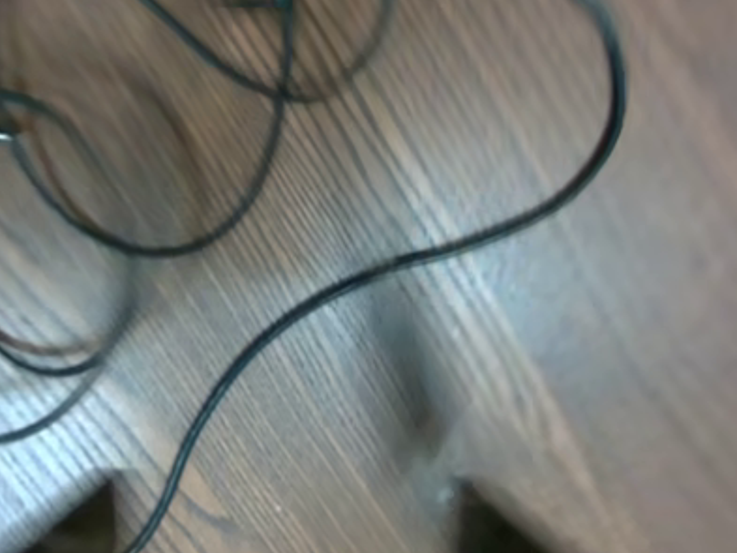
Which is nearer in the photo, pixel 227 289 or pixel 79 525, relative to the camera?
pixel 79 525

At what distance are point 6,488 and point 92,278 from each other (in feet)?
0.38

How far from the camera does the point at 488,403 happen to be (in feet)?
0.96

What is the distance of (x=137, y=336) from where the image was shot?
0.27 m

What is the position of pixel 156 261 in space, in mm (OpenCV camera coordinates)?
(-94, -7, 261)

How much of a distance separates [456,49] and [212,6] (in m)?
0.10

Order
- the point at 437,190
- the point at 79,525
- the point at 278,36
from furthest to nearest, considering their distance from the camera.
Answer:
the point at 437,190, the point at 278,36, the point at 79,525

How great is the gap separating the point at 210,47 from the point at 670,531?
1.041ft

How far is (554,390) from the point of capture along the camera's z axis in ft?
0.97

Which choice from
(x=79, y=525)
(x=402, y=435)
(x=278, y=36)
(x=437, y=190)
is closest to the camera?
(x=79, y=525)

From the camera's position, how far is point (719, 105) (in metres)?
0.28

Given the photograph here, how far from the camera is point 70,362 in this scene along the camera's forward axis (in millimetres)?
264

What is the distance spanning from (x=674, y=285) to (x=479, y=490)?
13.1cm

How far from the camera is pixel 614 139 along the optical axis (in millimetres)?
276

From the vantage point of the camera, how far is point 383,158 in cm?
26.5

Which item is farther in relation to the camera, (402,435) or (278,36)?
(402,435)

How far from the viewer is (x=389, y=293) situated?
0.28 meters

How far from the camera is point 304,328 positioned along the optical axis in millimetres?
275

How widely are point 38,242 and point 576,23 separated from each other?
0.25 metres

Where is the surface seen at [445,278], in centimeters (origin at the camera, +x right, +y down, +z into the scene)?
(3.3, 0.1, 27.9)

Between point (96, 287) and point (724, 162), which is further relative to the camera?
point (724, 162)

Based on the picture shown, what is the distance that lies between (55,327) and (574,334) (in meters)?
0.24

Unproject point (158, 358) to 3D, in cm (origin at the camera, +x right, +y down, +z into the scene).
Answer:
(-9.6, 3.8, 26.9)
